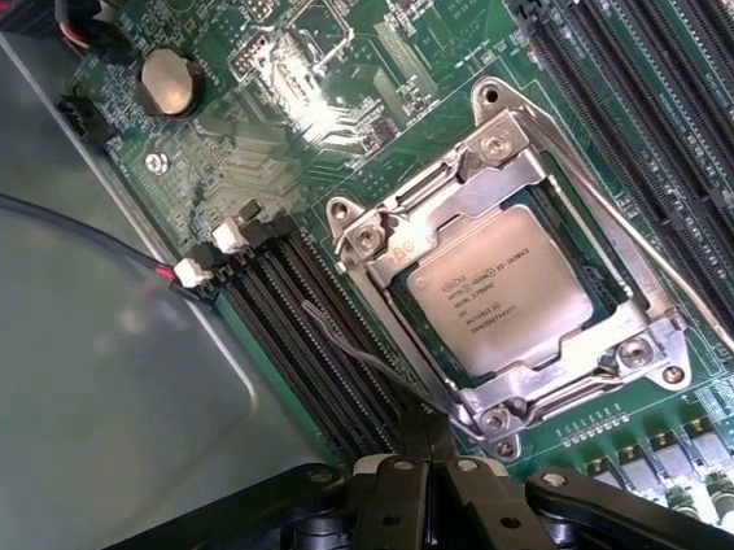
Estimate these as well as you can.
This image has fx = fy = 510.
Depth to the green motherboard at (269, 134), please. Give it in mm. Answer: 165 mm from the camera.
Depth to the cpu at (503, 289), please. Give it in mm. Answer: 147 mm from the camera.
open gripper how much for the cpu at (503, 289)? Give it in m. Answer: Close to 0.043 m.
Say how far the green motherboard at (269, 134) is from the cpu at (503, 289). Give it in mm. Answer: Around 89 mm, point to point.
